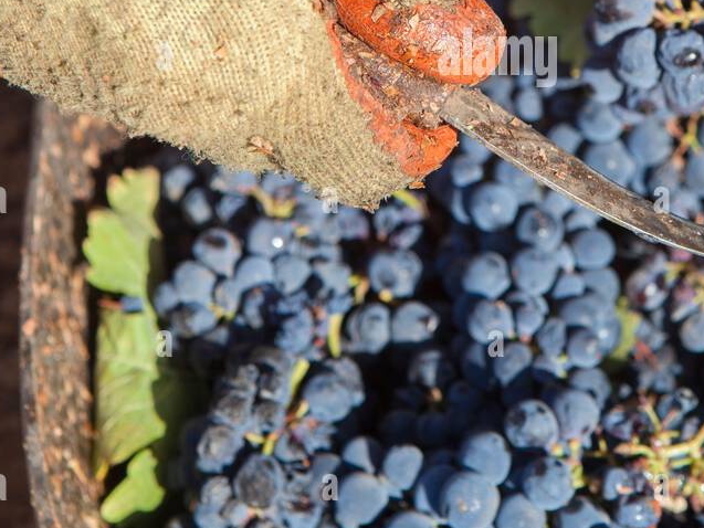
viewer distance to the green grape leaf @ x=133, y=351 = 18.0 inches
